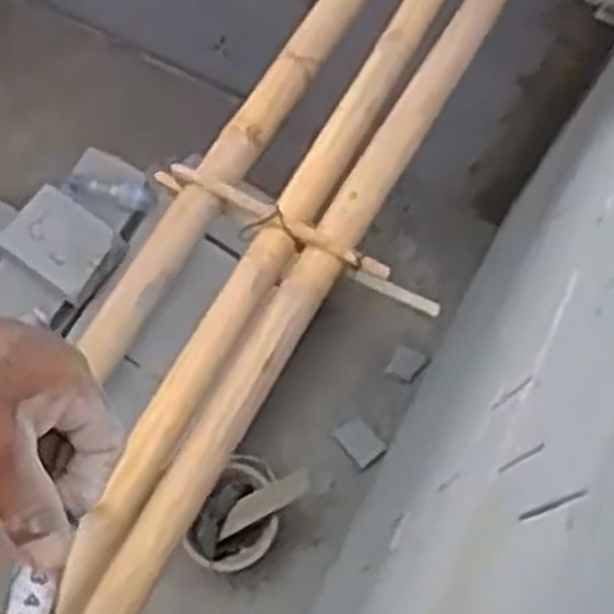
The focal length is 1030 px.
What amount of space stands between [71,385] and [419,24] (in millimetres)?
1270

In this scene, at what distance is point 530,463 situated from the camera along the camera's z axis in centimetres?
97.5

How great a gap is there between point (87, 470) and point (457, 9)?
1.242 metres

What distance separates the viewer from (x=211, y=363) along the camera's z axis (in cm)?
132.7

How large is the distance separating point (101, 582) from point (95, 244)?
59.79 inches

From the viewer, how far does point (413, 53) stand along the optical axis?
60.01 inches

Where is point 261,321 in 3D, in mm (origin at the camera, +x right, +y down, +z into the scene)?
(-61, 19, 1362)

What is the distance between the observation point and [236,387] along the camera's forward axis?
51.50 inches

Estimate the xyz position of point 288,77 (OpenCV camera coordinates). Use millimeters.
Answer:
(-27, -324, 1430)

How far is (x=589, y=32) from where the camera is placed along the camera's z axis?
8.737 feet

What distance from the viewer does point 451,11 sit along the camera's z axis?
1.543 metres

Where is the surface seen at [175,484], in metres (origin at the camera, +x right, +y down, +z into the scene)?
(-0.163, 0.216, 1.264)

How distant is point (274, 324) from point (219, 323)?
0.076 meters

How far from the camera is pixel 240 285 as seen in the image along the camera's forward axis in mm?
1363

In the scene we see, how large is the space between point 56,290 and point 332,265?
1416 millimetres

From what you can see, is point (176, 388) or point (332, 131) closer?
point (176, 388)

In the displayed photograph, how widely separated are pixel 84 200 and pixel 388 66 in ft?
4.494

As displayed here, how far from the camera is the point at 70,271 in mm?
2624

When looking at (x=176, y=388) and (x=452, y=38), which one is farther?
(x=452, y=38)

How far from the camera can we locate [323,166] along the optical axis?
1448 millimetres
